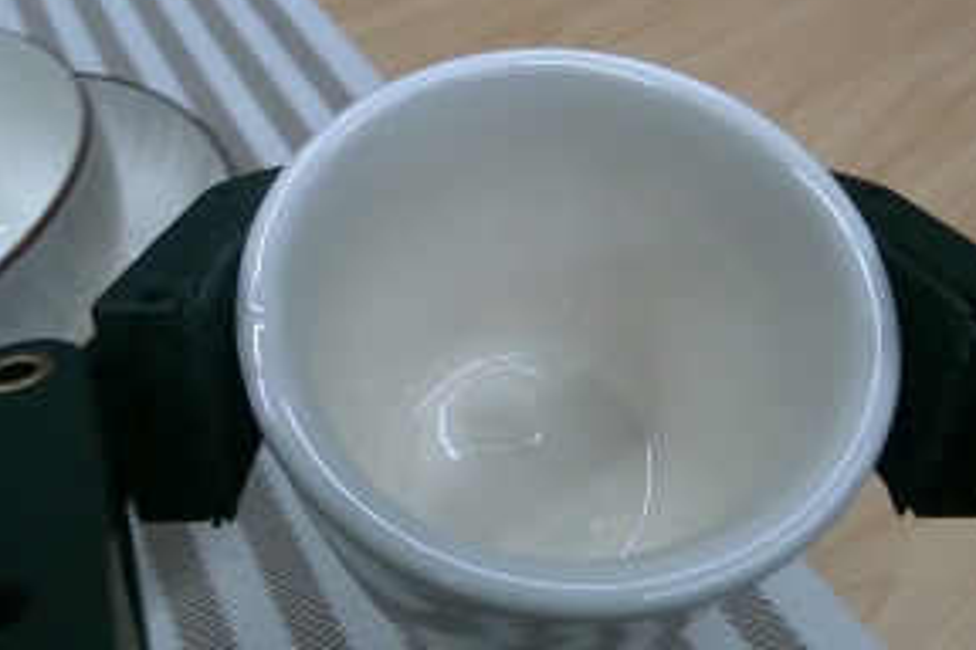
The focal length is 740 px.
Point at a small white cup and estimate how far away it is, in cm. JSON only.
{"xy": [567, 302], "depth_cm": 11.8}
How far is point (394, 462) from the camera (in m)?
0.113
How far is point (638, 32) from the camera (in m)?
0.321
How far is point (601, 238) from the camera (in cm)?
10.9
